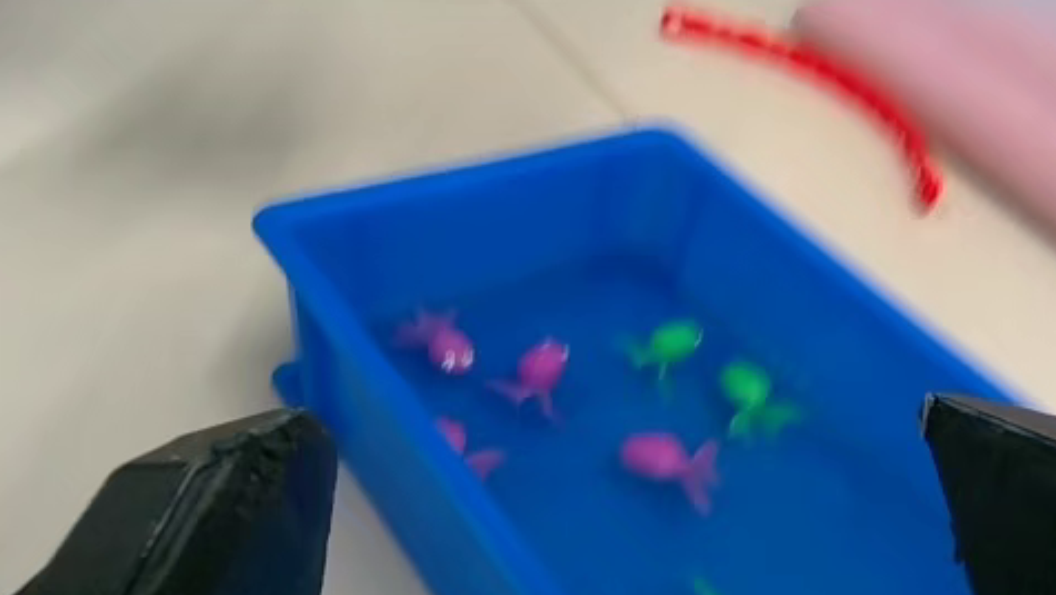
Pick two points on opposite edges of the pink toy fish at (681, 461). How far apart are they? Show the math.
Real size: about 3.3 cm
Edges: (636, 435), (717, 482)
Apparent size = sqrt((717 - 636)^2 + (482 - 435)^2) = 94 px
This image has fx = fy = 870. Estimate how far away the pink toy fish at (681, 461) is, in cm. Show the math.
Distance from the camera = focal length * real size / apparent size = 870 * 3.3 / 94 = 30.5 cm
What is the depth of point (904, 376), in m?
0.28
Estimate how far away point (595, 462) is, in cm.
30.8
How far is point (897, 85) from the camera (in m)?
0.61
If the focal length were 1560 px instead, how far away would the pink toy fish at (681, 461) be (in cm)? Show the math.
Distance from the camera = focal length * real size / apparent size = 1560 * 3.3 / 94 = 54.8 cm
